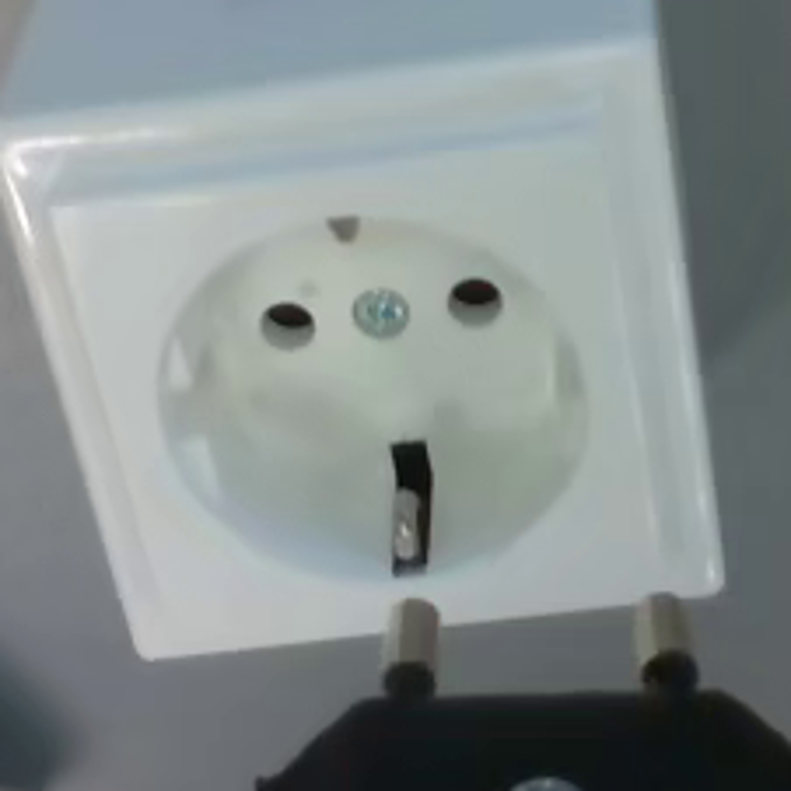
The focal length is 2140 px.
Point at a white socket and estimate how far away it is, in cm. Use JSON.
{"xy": [330, 162], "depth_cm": 18.8}
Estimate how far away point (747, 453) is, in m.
0.260
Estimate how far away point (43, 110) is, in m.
0.192
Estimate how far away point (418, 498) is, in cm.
21.4
